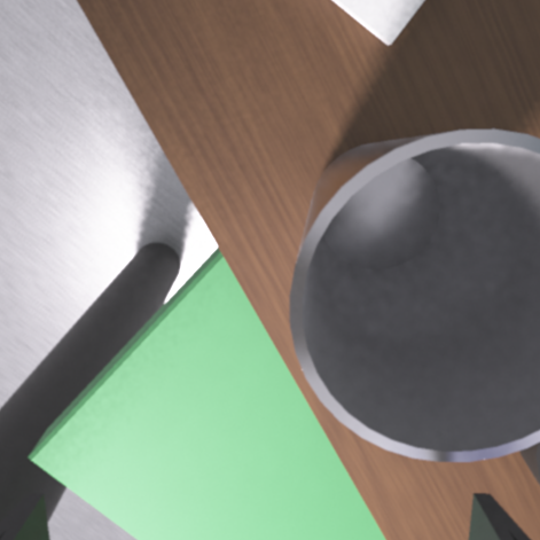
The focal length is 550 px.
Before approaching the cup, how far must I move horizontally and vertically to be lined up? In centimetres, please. right: 6.8, up: 2.1
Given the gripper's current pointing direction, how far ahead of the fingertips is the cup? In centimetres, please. 8.6
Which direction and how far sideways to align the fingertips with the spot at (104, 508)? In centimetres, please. left: 8.1
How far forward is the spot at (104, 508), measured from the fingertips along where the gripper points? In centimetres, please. 12.6
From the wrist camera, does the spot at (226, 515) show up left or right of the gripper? left
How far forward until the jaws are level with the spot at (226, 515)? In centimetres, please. 12.5
